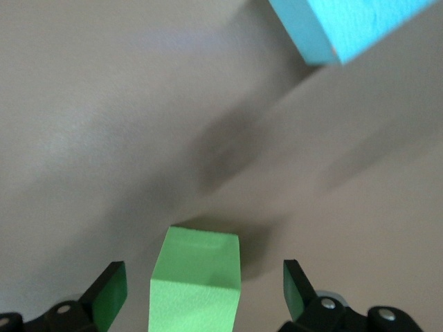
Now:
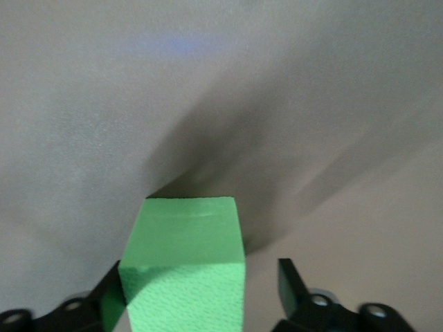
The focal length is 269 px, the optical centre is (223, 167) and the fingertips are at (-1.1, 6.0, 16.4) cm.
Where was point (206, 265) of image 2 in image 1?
[212, 287]
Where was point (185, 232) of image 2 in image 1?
[198, 259]
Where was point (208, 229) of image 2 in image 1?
[216, 259]
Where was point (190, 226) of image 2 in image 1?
[203, 255]
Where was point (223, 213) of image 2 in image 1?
[228, 248]
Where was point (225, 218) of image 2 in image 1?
[230, 253]
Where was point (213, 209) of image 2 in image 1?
[221, 244]
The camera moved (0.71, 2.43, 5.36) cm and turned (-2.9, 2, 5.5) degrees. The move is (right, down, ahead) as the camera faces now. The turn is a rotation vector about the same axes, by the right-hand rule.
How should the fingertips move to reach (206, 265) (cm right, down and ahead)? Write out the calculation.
Same point in image 1: (212, 287)
Lens distortion: small, but the shift is too small to rely on once the turn is undone
Estimated depth ≈ 12.4 cm
Right of the camera = (x - centre x) × depth / focal length = (206 - 223) × 12.4 / 269 = -0.8 cm
Down from the camera = (y - centre y) × depth / focal length = (265 - 167) × 12.4 / 269 = 4.5 cm
Offset = (right, down, depth) - fingertips = (-0.8, 4.5, 12.4) - (-1.1, 6.0, 16.4) = (0.3, -1.5, -4.0) cm
Between the fingers? no
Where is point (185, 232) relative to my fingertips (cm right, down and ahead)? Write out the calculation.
Same point in image 1: (198, 259)
Lens distortion: small
With the camera's turn undone = (198, 259) rotated by (2.9, -2, -5.5) degrees = (197, 247)
Shift in y = 247 - 232 = 15 px
Pixels from centre = 247 - 167 = 80 px
Depth = (focal length × move down - pixels from centre × move ahead) / shift = (269 × 2.43 - 80 × 5.36) / 15 = (653.67 - 428.8) / 15 = 224.87 / 15 = 15.0 cm
Right of the camera = (x - centre x) × depth / focal length = (185 - 223) × 15.0 / 269 = -2.1 cm
Down from the camera = (y - centre y) × depth / focal length = (232 - 167) × 15.0 / 269 = 3.6 cm
Offset = (right, down, depth) - fingertips = (-2.1, 3.6, 15.0) - (-1.1, 6.0, 16.4) = (-1.0, -2.4, -1.4) cm
Between the fingers? no
